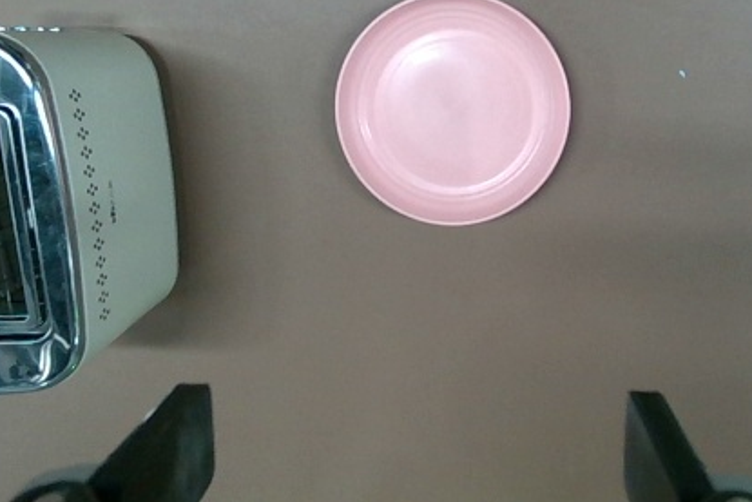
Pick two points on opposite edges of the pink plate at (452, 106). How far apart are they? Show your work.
Actual span ≈ 20.0 cm
Edge pixels: (336, 107), (569, 107)
Apparent span = 569 - 336 = 233 px
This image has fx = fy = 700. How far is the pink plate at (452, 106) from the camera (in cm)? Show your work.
Distance from the camera = focal length · actual span / apparent span = 700 · 20.0 / 233 = 60.1 cm
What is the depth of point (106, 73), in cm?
52.3
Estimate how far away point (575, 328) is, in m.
0.64
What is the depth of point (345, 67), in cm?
59.7
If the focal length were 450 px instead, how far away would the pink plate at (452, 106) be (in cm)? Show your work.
Distance from the camera = focal length · actual span / apparent span = 450 · 20.0 / 233 = 38.6 cm
